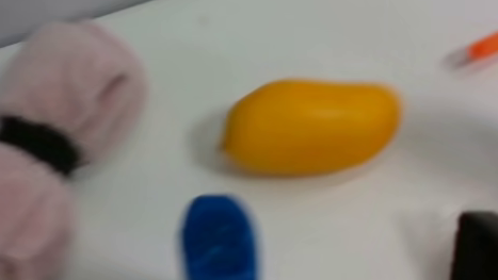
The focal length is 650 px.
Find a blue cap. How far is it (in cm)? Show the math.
Position in the image: (218, 239)
Endpoints: (185, 270), (256, 263)
Size in the image = √((256 − 185)² + (270 − 263)²) = 71 px
Actual size ≈ 3.2 cm
Distance = focal length × actual size ÷ size in the image = 650 × 3.2 ÷ 71 = 29.3 cm
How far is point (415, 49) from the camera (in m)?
0.508
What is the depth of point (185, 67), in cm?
51.0
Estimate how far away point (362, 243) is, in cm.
41.5
